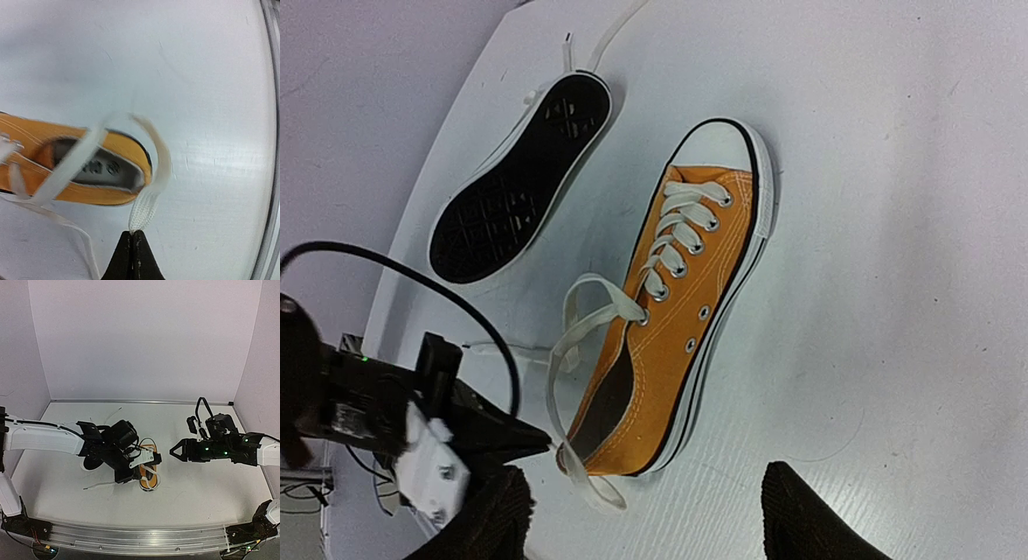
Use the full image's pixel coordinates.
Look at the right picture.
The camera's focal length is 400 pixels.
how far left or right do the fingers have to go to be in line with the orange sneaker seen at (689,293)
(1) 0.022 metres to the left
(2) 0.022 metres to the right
2
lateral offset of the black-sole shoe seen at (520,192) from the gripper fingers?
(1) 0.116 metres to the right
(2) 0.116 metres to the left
2
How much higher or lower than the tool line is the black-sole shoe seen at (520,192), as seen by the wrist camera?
0.003 metres up
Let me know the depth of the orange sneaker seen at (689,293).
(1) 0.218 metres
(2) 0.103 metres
1
